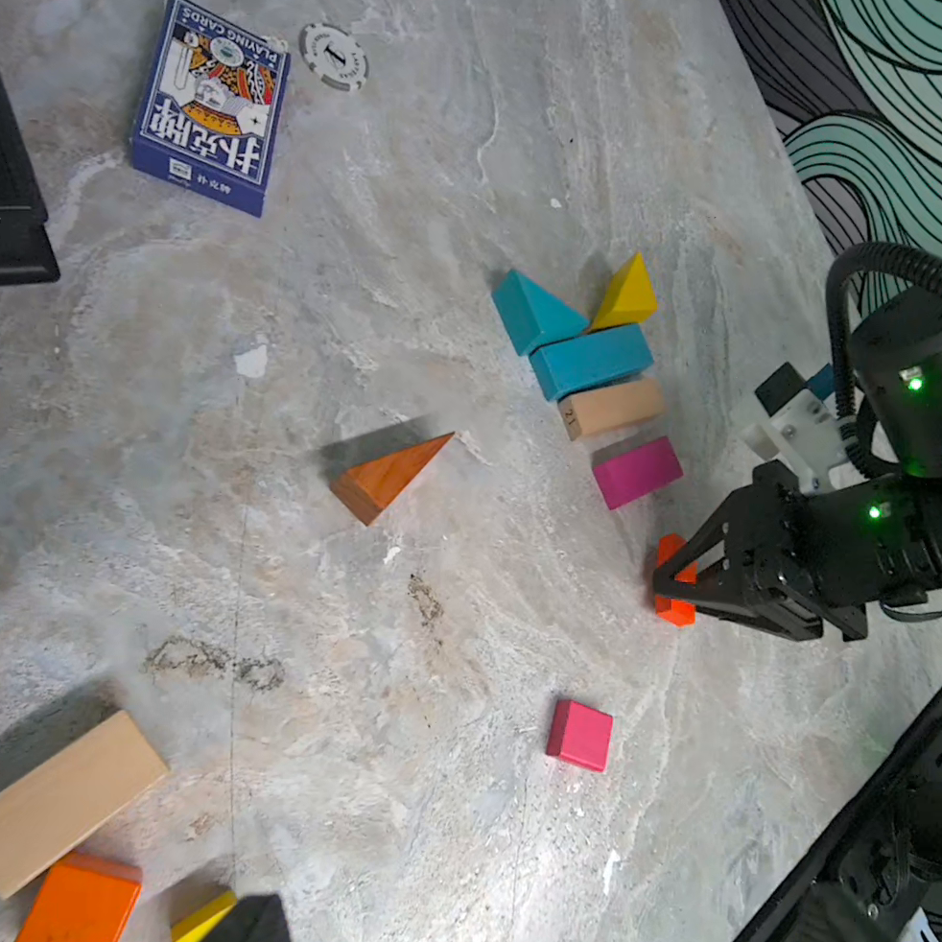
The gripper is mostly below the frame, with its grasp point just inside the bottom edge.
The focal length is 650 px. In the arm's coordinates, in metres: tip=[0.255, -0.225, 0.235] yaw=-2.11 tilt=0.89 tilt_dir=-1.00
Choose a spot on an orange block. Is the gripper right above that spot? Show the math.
Orange block: pixel (73, 928)
Spot straight below the gripper: (291, 816)
Gap right in the image ~ -0.072 m
Gap up in the image ~ -0.029 m
Image right, in the arm's axes = (cos(yaw), sin(yaw)) = (cos(-2.11), sin(-2.11)) = (-0.513, -0.858)
Image up, in the arm's axes = (-sin(yaw), cos(yaw)) = (0.858, -0.513)
Move = gap right * image right + gap up * image up = -0.072 * (-0.513, -0.858) + (-0.029) * (0.858, -0.513) = (0.012, 0.077) m
Goal = tip + move = (0.255, -0.225) + (0.012, 0.077) = (0.267, -0.148) m
Distance to move = sqrt(0.012**2 + 0.077**2) = 0.078 m
Lined up (within 0.02 m)? 0.078 >= 0.02, so no
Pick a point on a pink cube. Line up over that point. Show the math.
Pink cube: pixel (642, 472)
Spot straight below the gripper: (291, 816)
Gap right in the image ~ 0.195 m
Gap up in the image ~ 0.191 m
Image right, in the arm's axes = (cos(yaw), sin(yaw)) = (cos(-2.11), sin(-2.11)) = (-0.513, -0.858)
Image up, in the arm's axes = (-sin(yaw), cos(yaw)) = (0.858, -0.513)
Move = gap right * image right + gap up * image up = 0.195 * (-0.513, -0.858) + 0.191 * (0.858, -0.513) = (0.064, -0.265) m
Goal = tip + move = (0.255, -0.225) + (0.064, -0.265) = (0.319, -0.490) m
Distance to move = sqrt(0.064**2 + (-0.265)**2) = 0.273 m
Already lined up (within 0.02 m)? 0.273 >= 0.02, so no
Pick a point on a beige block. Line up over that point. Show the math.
Beige block: pixel (47, 812)
Spot straight below the gripper: (291, 816)
Gap right in the image ~ -0.085 m
Gap up in the image ~ 0.006 m
Image right, in the arm's axes = (cos(yaw), sin(yaw)) = (cos(-2.11), sin(-2.11)) = (-0.513, -0.858)
Image up, in the arm's axes = (-sin(yaw), cos(yaw)) = (0.858, -0.513)
Move = gap right * image right + gap up * image up = -0.085 * (-0.513, -0.858) + 0.006 * (0.858, -0.513) = (0.049, 0.070) m
Goal = tip + move = (0.255, -0.225) + (0.049, 0.070) = (0.304, -0.155) m
Distance to move = sqrt(0.049**2 + 0.070**2) = 0.085 m
Already lined up (within 0.02 m)? 0.085 >= 0.02, so no
